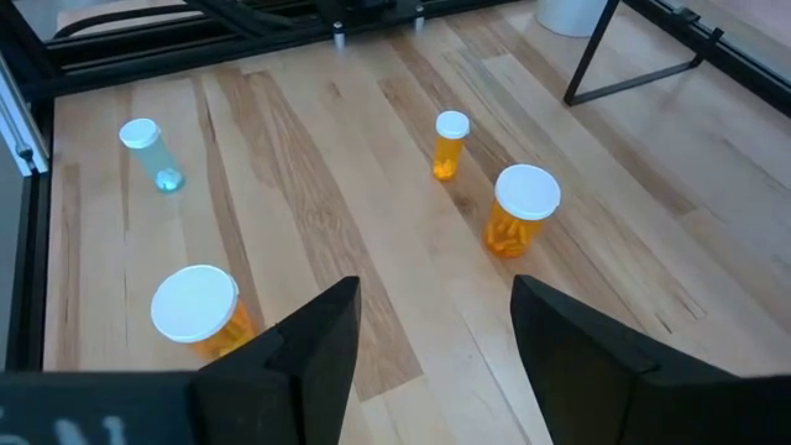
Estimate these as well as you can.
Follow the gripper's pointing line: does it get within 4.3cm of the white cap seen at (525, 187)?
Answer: No
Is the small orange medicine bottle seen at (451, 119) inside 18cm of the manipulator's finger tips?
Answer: No
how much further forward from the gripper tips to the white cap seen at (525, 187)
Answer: Roughly 17.8cm
